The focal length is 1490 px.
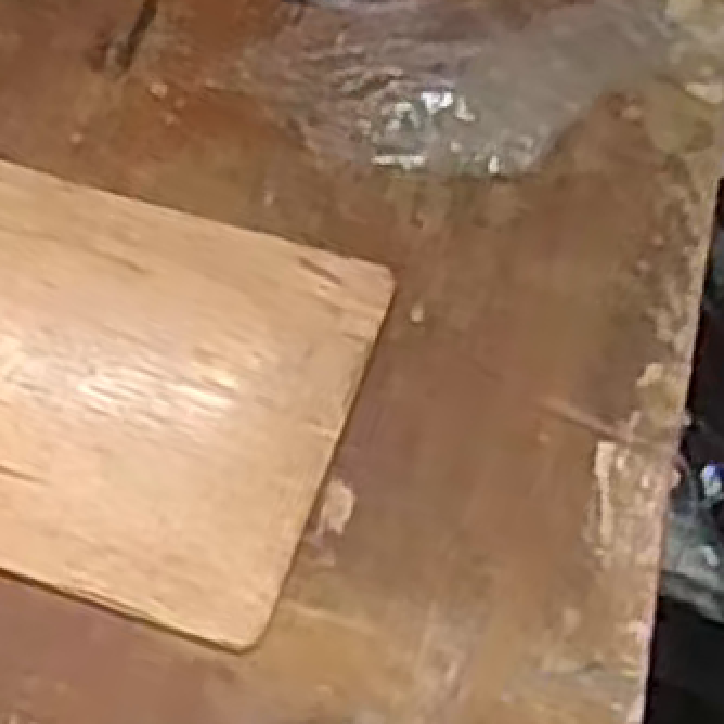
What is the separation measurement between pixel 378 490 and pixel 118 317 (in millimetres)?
177

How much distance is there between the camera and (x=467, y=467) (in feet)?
2.636

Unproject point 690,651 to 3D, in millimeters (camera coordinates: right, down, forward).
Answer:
(286, 254, 1370)

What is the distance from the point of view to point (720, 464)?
4.369ft

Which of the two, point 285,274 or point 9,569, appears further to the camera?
point 285,274

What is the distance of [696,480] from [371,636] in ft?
2.227

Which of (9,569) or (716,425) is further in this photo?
(716,425)

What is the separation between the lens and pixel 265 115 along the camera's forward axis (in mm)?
921

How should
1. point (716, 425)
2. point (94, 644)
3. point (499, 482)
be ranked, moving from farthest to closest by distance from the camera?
1. point (716, 425)
2. point (499, 482)
3. point (94, 644)

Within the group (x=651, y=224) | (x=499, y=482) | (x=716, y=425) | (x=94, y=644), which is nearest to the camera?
(x=94, y=644)

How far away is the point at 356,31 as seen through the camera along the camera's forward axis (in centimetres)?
96.3

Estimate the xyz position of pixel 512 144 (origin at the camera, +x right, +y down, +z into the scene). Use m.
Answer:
(0.092, -0.134, 0.924)

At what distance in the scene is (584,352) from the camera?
84.8 centimetres

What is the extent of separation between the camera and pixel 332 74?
3.050 ft

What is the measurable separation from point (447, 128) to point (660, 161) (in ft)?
0.426

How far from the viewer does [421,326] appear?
849 millimetres

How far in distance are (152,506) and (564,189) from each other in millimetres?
329

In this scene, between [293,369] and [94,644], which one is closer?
[94,644]

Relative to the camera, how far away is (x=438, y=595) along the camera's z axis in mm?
761

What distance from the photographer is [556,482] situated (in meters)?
0.800

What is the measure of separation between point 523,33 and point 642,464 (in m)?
0.320

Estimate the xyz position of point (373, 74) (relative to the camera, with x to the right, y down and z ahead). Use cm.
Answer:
(0.7, -17.9, 93.2)

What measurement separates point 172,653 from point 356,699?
0.091 metres
